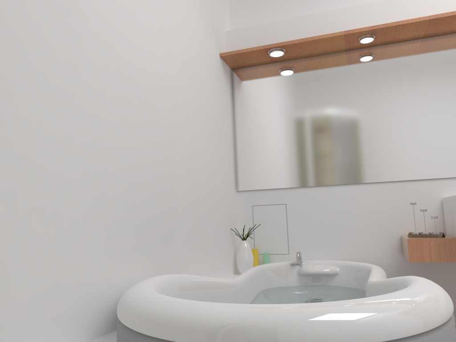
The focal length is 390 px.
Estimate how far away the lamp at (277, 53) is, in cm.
259.1
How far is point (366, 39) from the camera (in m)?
2.436
